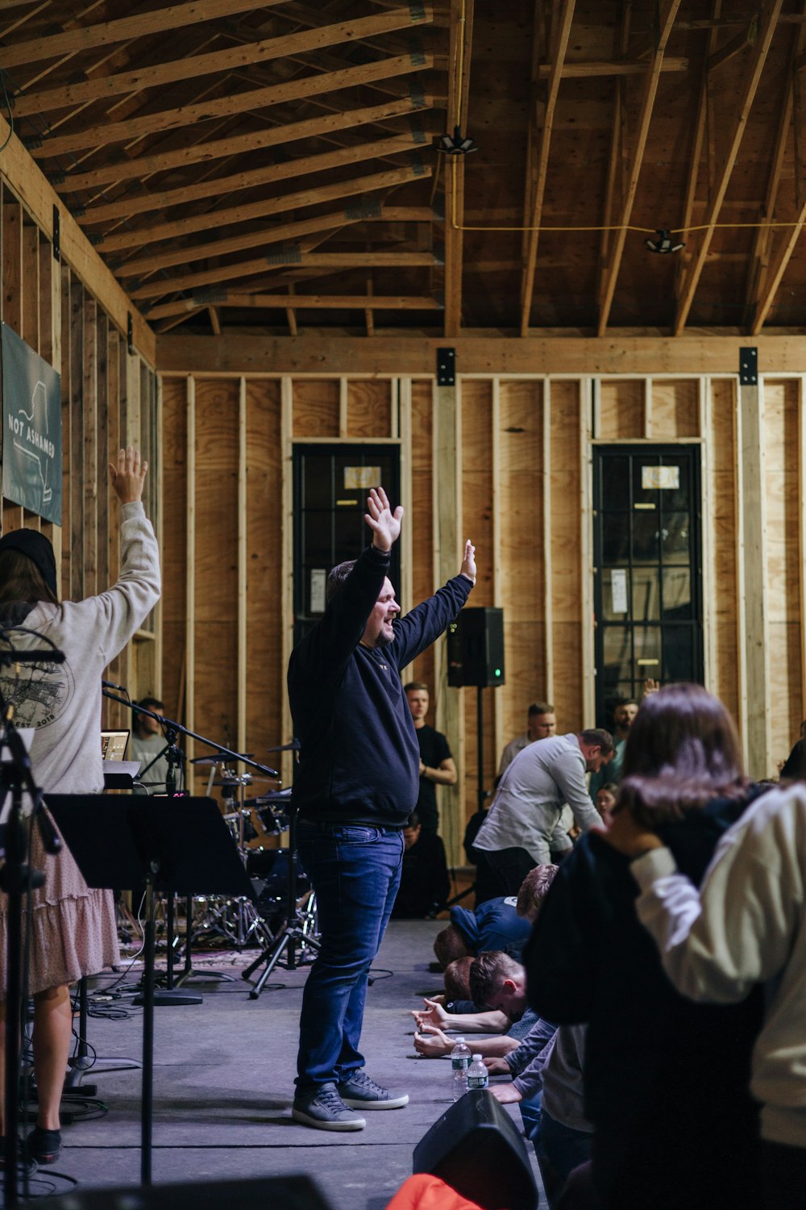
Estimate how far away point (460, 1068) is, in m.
4.117
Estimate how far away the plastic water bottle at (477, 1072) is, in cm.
382.2
